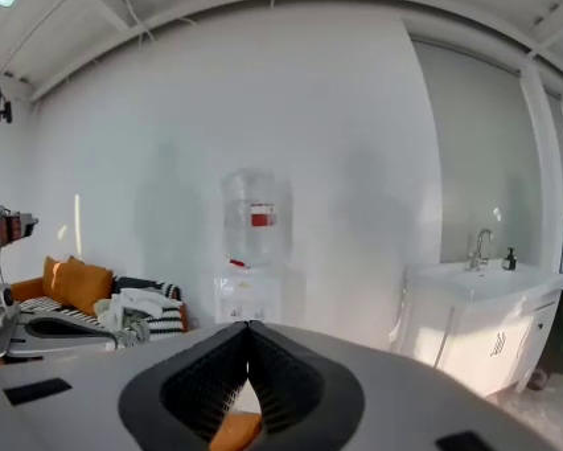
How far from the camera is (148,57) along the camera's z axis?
43.02 inches

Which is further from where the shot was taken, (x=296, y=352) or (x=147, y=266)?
(x=147, y=266)

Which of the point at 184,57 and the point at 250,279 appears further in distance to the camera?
the point at 184,57

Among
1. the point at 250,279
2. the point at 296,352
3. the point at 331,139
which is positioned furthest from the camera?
the point at 331,139

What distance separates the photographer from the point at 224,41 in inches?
41.94

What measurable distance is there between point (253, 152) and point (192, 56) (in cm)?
92.4

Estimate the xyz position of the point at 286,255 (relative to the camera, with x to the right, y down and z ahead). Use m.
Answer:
(0.028, 0.173, 1.132)

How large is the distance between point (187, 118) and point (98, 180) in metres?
0.921

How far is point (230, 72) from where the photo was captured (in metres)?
1.083

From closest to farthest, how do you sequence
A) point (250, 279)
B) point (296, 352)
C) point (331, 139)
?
1. point (296, 352)
2. point (250, 279)
3. point (331, 139)

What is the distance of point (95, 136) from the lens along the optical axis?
1162 mm

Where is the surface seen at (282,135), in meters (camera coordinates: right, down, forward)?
(0.013, -0.518, 1.097)

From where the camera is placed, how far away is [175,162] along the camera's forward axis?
44.74 inches

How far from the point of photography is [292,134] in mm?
1094

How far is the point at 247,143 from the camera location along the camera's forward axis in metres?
1.109

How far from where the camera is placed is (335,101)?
106.8cm

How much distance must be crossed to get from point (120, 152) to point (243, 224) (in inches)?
47.29

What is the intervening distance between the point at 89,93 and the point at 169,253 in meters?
1.789

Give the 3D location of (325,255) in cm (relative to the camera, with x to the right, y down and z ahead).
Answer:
(25.0, 17.0, 112.1)

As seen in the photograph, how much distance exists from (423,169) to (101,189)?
2267 millimetres

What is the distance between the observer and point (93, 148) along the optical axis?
1.170 m

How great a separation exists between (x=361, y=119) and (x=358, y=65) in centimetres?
38.9
